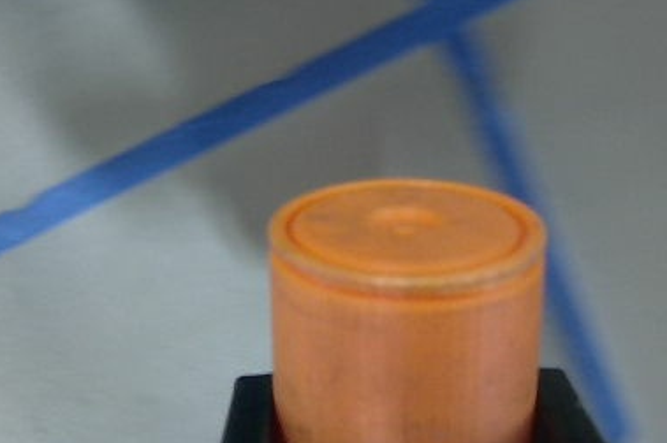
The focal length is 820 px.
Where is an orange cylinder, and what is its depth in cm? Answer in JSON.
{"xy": [405, 280], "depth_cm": 12.6}
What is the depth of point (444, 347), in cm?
12.8
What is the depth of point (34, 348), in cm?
22.3
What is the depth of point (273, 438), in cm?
14.3
